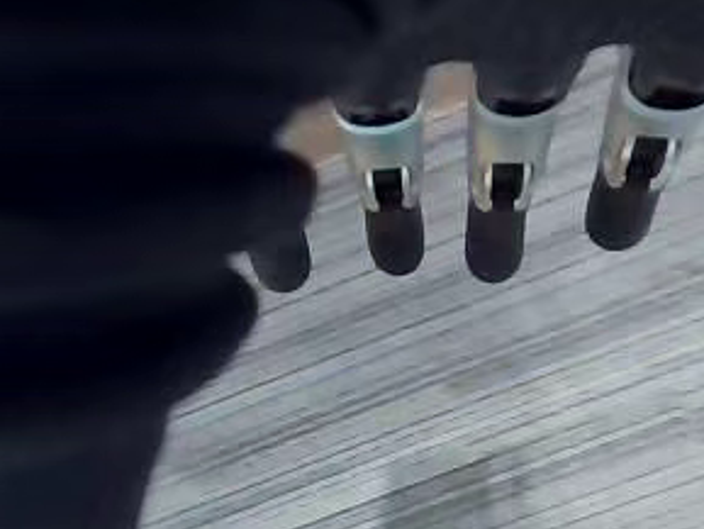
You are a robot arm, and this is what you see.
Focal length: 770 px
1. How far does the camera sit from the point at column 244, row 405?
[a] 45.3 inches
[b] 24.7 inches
b
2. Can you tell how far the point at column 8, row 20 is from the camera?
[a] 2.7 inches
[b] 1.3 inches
a
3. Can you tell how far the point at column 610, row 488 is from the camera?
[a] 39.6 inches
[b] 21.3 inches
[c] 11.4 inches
b
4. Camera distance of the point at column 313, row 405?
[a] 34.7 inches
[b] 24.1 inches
b
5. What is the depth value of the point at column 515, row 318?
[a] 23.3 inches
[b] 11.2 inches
a
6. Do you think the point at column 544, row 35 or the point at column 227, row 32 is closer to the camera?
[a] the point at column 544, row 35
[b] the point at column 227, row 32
b
